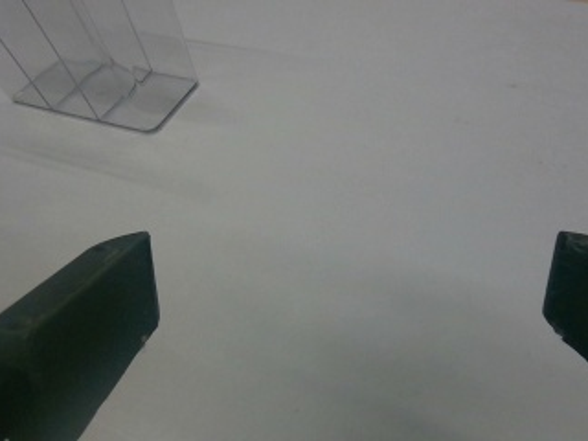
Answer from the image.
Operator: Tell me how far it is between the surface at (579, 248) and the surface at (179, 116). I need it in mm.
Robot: about 241 millimeters
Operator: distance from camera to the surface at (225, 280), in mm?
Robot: about 188 millimeters
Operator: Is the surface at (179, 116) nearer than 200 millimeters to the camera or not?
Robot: no
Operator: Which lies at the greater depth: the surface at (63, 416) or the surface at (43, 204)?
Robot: the surface at (43, 204)
